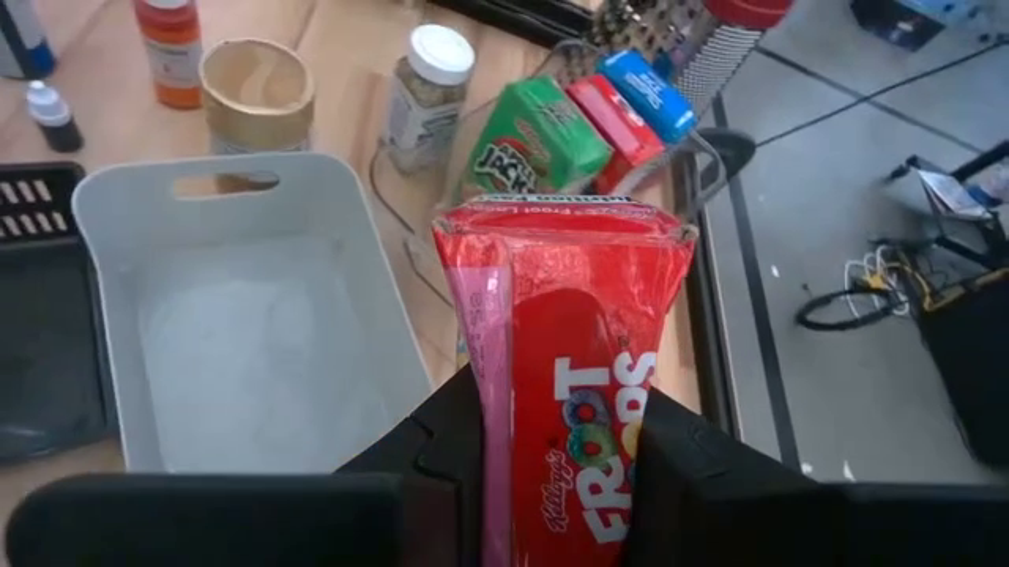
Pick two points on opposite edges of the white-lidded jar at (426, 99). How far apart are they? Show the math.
True span: about 5.1 cm
Edges: (392, 91), (461, 108)
Span in the image = sqrt((461 - 392)^2 + (108 - 91)^2) = 71 px
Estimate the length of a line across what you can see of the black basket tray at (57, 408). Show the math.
True span: about 14.9 cm
Edges: (58, 163), (58, 449)
Span in the image = 449 - 163 = 286 px
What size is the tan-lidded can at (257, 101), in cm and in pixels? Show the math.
True span: about 6.2 cm
Edges: (254, 39), (260, 149)
Span in the image = sqrt((260 - 254)^2 + (149 - 39)^2) = 110 px
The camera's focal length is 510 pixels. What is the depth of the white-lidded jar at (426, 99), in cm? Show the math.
Depth = focal length * true span / span in the image = 510 * 5.1 / 71 = 36.6 cm
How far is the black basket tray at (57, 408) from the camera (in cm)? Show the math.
Depth = focal length * true span / span in the image = 510 * 14.9 / 286 = 26.6 cm
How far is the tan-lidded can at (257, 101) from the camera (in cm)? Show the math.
Depth = focal length * true span / span in the image = 510 * 6.2 / 110 = 28.7 cm
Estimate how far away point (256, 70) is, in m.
0.282
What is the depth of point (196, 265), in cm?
32.3
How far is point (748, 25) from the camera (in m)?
0.369
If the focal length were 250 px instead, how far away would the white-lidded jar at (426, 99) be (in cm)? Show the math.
Depth = focal length * true span / span in the image = 250 * 5.1 / 71 = 18.0 cm
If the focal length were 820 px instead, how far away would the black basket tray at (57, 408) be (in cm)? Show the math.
Depth = focal length * true span / span in the image = 820 * 14.9 / 286 = 42.7 cm
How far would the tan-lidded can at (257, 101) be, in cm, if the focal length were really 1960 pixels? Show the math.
Depth = focal length * true span / span in the image = 1960 * 6.2 / 110 = 110.5 cm
